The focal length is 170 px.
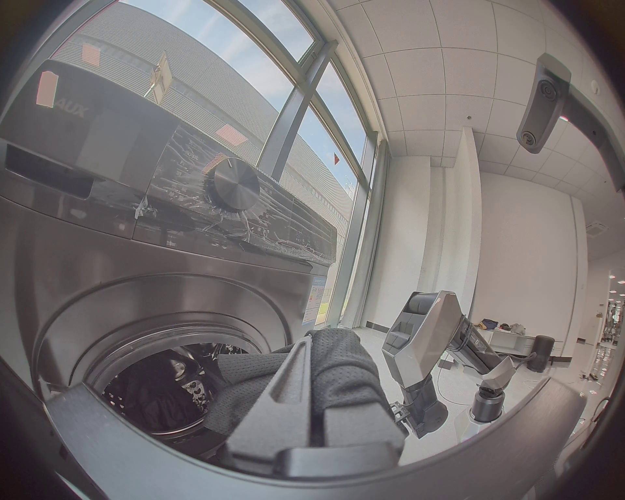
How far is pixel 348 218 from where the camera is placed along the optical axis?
2051 mm

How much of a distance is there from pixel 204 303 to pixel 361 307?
2173mm

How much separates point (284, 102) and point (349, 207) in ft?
4.474

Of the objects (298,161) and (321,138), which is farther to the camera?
(321,138)

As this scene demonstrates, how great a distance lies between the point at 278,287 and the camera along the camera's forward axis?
27.1 centimetres

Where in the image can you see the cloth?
(342, 364)

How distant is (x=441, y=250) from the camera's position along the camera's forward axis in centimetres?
209.6

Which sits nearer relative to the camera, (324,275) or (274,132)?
(324,275)

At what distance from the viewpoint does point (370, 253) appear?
210.4 cm

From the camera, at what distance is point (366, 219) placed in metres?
2.201

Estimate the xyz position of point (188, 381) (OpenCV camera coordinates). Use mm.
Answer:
(-400, 428, 378)

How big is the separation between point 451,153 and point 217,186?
323.3 cm

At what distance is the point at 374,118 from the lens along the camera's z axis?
76.08 inches

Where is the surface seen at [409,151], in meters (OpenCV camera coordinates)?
(1.616, -1.629, 2.319)

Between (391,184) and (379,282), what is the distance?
153.7 centimetres

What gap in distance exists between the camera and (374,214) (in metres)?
2.175

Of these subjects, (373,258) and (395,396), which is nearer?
(395,396)

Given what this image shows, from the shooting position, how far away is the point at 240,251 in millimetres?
198
